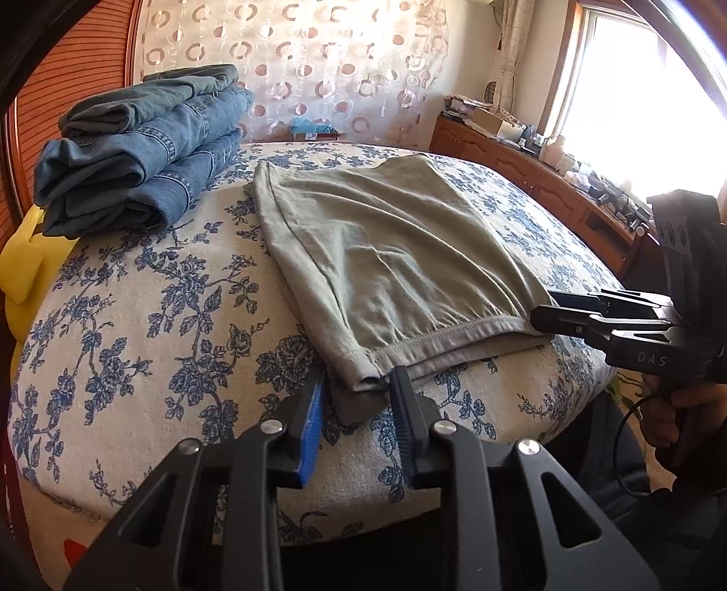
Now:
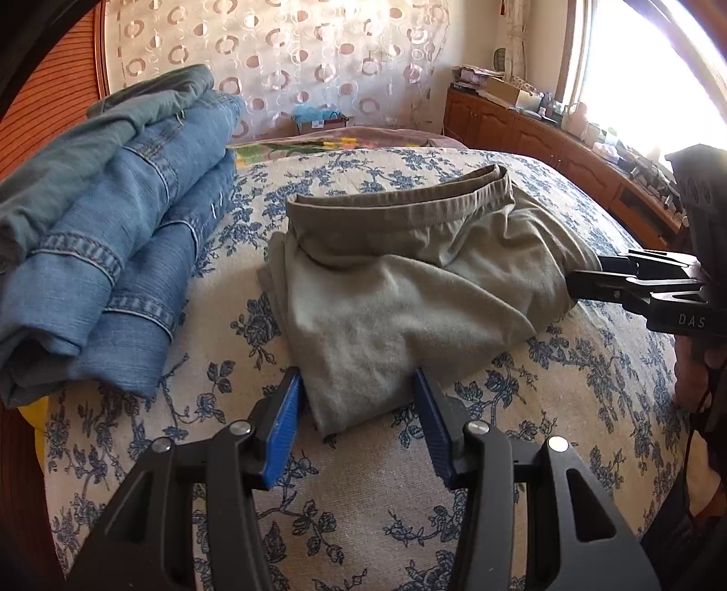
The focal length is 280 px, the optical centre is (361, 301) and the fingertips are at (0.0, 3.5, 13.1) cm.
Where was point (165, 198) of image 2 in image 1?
[202, 135]
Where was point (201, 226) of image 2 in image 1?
[217, 160]
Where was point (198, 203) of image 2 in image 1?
[217, 147]
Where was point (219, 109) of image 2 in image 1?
[238, 96]
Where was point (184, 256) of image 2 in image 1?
[206, 169]
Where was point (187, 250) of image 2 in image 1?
[208, 167]
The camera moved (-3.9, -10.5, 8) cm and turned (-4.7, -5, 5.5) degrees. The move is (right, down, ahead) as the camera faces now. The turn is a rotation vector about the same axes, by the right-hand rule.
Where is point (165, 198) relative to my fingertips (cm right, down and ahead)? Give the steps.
Match in image 1: (202, 135)
Lens distortion: too large to triangulate
Depth by eye ≈ 12.9 cm
Right of the camera ≈ -11.7 cm
Down from the camera ≈ -6.2 cm
From the fingertips = (right, down, depth) - fingertips = (-11.7, -6.2, 12.9) - (0.0, 3.5, 13.1) = (-11.7, -9.7, -0.2) cm
Is that point where the fingertips would close? no
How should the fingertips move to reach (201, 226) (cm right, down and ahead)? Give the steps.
Match in image 1: (217, 160)
Lens distortion: too large to triangulate
Depth by eye ≈ 16.3 cm
Right of the camera ≈ -10.8 cm
Down from the camera ≈ -5.1 cm
From the fingertips = (right, down, depth) - fingertips = (-10.8, -5.1, 16.3) - (0.0, 3.5, 13.1) = (-10.8, -8.6, 3.2) cm
Is that point where the fingertips would close? no
